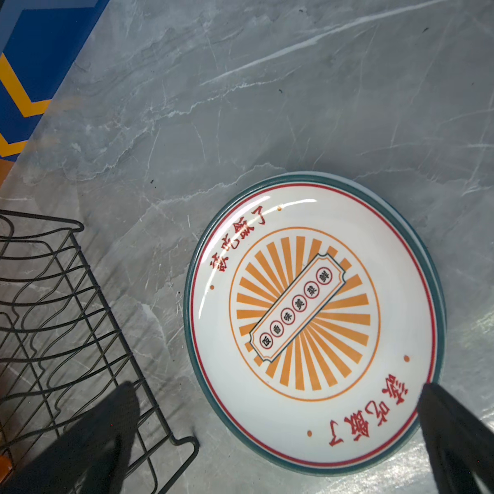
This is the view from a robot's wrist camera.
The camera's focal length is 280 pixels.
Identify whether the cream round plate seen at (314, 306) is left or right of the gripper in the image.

Right.

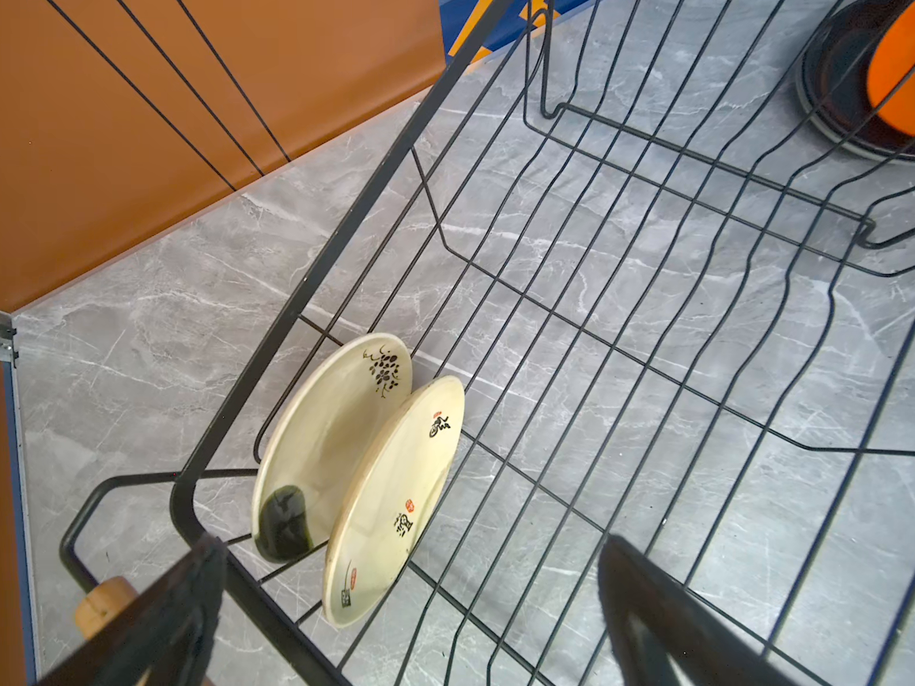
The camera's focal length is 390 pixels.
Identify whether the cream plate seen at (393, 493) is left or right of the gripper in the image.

Left.

